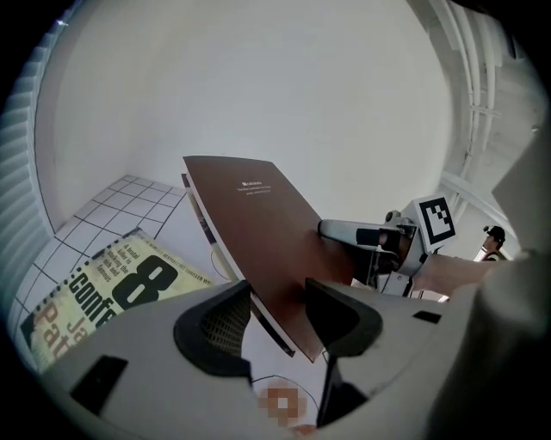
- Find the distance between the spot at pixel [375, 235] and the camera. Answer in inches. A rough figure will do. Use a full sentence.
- In camera coordinates, the spot at pixel [375, 235] has a depth of 5 inches.
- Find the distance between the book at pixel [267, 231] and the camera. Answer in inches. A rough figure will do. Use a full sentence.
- In camera coordinates, the book at pixel [267, 231] has a depth of 4 inches.
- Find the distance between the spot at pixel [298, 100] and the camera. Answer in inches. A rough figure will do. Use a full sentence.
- In camera coordinates, the spot at pixel [298, 100] has a depth of 13 inches.
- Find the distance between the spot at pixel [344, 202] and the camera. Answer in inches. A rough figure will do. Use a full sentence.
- In camera coordinates, the spot at pixel [344, 202] has a depth of 24 inches.
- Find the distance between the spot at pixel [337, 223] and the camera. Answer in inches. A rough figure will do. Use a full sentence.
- In camera coordinates, the spot at pixel [337, 223] has a depth of 6 inches.
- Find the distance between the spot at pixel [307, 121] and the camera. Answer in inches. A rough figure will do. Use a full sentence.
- In camera coordinates, the spot at pixel [307, 121] has a depth of 15 inches.
